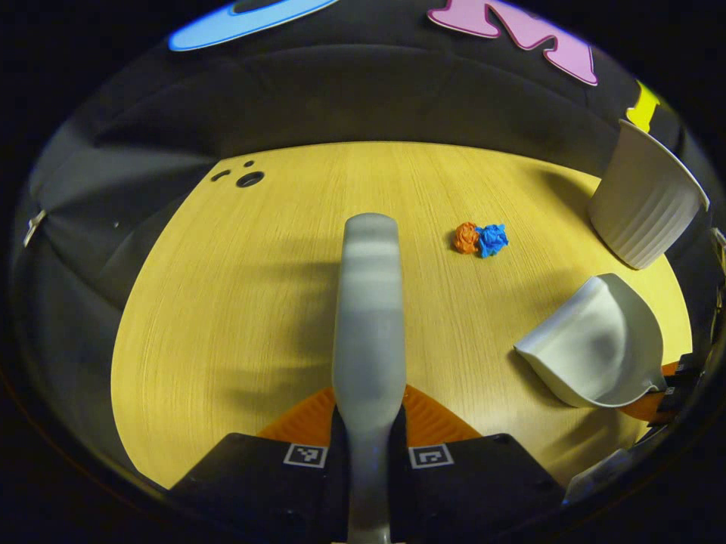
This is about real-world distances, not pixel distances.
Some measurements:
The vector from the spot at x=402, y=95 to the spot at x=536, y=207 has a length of 12 inches.
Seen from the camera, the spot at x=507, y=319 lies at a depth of 8 inches.
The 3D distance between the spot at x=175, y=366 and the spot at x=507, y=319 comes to 14 inches.
